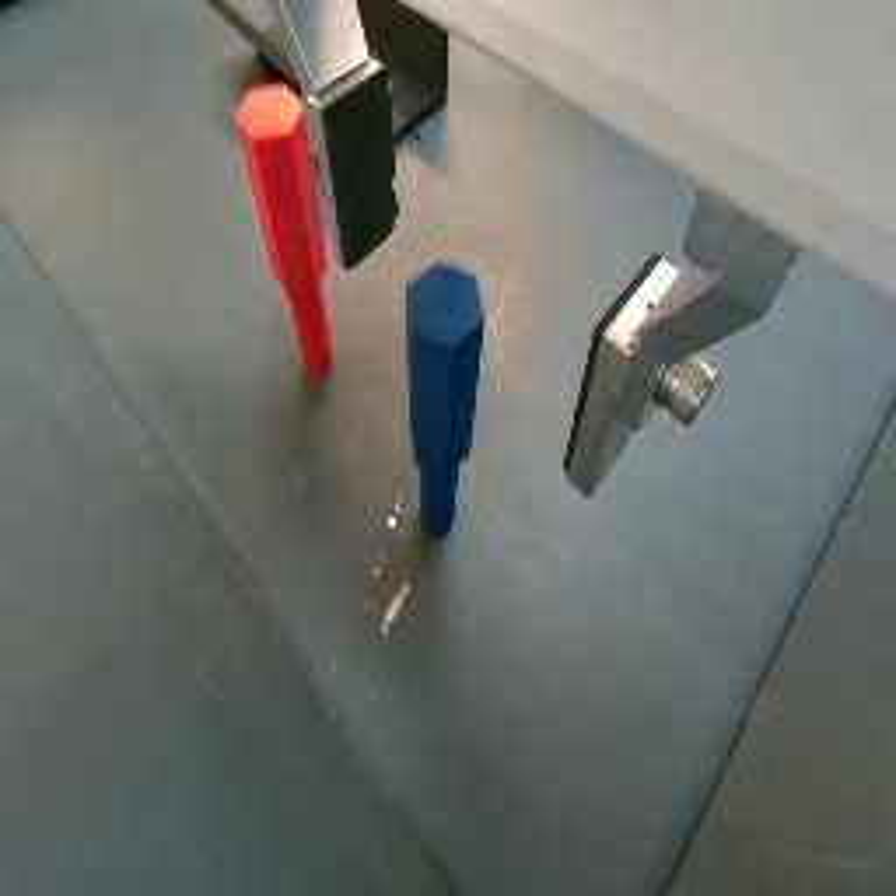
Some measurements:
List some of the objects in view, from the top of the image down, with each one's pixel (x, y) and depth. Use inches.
- black metal bracket: [414, 50]; 13.1 in
- blue hexagonal peg: [442, 306]; 5.7 in

